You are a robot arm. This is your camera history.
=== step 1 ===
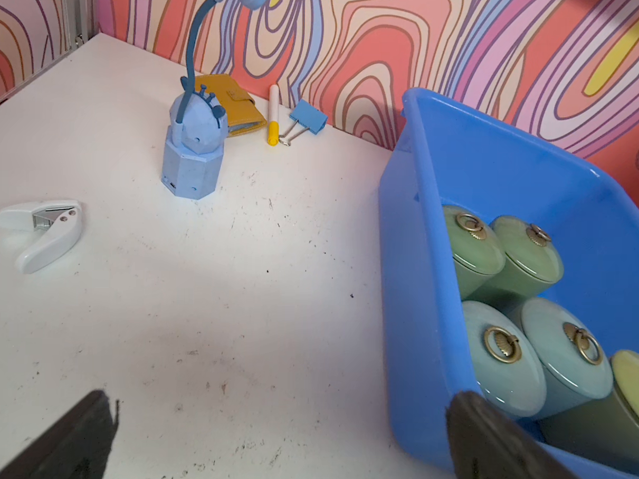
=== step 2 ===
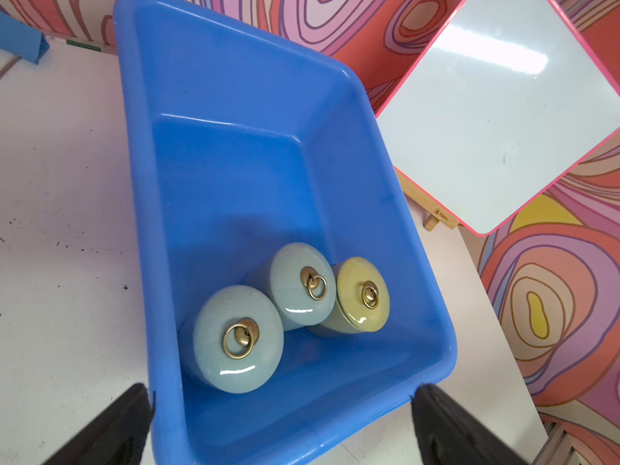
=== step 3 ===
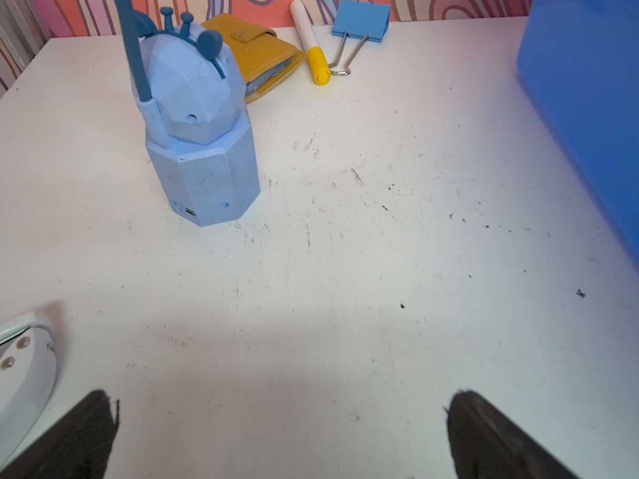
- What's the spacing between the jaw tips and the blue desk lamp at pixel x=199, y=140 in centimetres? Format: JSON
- {"answer_cm": 12.3}
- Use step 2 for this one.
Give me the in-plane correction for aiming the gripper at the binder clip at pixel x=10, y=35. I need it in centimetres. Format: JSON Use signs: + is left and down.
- {"left_cm": 28.5, "down_cm": -13.8}
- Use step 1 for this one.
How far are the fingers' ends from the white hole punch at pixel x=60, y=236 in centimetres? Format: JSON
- {"answer_cm": 25.8}
